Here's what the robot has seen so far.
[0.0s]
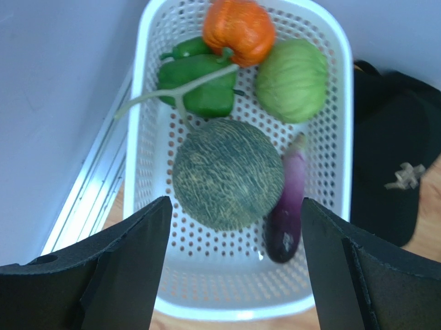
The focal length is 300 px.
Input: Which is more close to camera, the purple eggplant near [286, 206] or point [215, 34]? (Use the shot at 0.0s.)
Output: point [215, 34]
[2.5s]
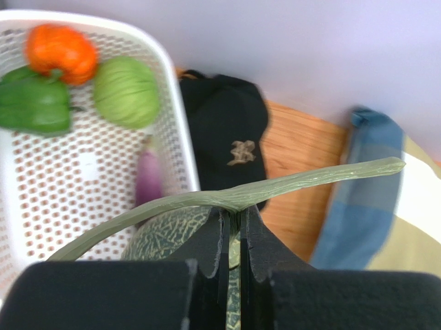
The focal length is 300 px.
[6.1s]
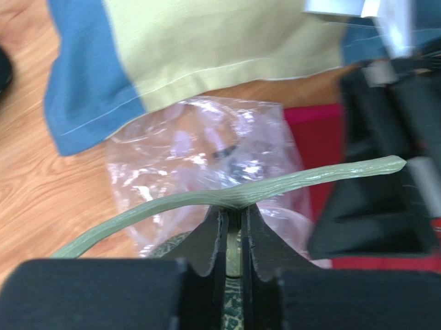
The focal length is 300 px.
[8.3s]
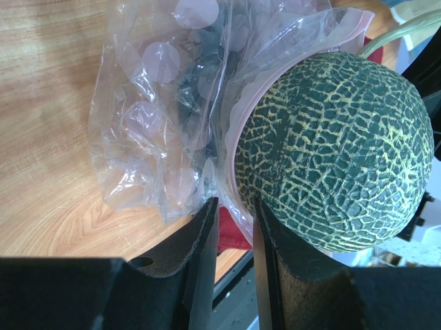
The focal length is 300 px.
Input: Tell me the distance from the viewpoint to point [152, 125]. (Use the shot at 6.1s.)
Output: 32.8 centimeters
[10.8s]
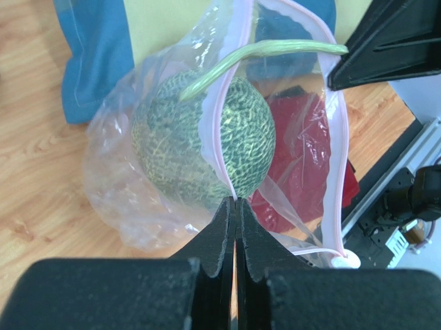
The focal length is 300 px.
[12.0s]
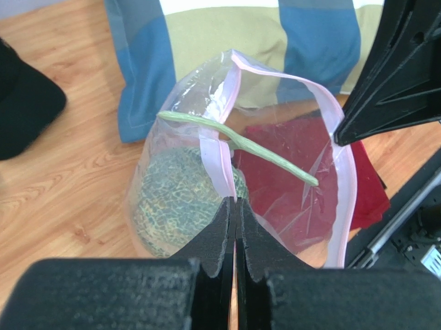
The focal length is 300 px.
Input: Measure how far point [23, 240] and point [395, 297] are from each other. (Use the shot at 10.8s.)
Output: 46.6 centimeters
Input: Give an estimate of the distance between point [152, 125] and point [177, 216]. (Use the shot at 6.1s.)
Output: 10.2 centimeters
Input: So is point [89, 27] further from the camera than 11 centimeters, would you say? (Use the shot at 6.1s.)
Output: yes
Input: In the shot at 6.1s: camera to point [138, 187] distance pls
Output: 33.4 centimeters
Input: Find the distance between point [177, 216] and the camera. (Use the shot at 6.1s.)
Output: 31.6 centimeters
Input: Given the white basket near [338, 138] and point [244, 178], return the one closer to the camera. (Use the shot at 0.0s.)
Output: point [244, 178]
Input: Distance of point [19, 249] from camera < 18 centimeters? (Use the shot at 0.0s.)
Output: no
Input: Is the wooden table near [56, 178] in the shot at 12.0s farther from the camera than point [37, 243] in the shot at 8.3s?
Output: yes
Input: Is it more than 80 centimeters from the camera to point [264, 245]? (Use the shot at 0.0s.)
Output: no
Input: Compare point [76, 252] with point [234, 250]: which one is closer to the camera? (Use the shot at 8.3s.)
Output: point [76, 252]
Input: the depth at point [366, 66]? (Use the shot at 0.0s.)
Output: 42.5 centimeters
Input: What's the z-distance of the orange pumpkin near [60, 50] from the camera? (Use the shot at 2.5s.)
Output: 35.5 centimeters
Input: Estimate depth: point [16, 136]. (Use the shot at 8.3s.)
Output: 15.4 centimeters
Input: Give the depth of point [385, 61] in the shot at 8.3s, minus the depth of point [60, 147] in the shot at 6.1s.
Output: 26.1 centimeters
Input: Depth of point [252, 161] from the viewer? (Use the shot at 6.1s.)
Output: 29.1 centimeters
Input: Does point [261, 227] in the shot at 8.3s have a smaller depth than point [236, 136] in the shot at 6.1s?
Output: yes
